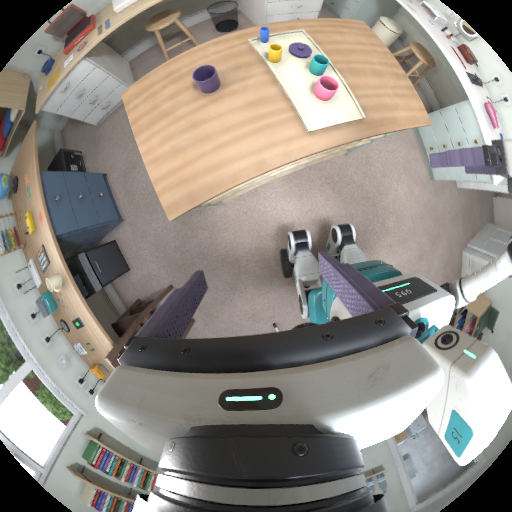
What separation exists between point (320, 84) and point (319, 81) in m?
0.01

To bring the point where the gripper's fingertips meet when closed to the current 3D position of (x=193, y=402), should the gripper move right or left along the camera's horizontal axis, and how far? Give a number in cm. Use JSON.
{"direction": "left", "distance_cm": 2.5}

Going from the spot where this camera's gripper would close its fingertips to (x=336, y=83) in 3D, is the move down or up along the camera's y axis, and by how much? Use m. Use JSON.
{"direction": "up", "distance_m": 0.473}

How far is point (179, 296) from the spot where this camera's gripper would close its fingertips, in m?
0.09

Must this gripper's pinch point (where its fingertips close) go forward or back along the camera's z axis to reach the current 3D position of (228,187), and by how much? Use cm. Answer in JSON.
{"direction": "forward", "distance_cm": 27.2}

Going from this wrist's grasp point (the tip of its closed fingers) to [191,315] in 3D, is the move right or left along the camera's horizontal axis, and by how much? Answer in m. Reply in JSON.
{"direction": "left", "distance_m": 0.064}

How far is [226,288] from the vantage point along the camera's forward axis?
1507 mm

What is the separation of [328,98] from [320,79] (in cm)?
6.2

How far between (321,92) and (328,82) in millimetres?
54

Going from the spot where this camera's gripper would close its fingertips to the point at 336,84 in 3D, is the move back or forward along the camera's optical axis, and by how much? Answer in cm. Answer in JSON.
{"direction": "forward", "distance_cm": 11.6}

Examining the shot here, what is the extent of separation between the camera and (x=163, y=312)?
0.406 feet

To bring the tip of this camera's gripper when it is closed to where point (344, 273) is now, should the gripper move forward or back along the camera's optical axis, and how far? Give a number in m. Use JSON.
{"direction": "back", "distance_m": 0.070}

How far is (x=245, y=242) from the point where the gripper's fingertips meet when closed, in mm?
1195

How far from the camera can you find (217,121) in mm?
423

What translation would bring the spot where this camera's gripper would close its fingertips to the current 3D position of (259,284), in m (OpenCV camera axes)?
(0.022, 0.208, 1.282)

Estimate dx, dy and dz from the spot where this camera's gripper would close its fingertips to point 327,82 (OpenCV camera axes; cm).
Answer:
(19.1, -49.6, 13.3)

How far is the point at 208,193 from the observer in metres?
0.48

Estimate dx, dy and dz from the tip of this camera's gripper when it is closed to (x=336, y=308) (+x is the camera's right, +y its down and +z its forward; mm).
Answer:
(189, 110, 212)

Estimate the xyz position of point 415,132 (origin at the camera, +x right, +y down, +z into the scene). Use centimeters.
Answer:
(147.0, -113.8, 103.4)

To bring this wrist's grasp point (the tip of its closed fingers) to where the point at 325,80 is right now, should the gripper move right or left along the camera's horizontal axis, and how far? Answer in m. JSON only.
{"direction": "right", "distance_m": 0.183}
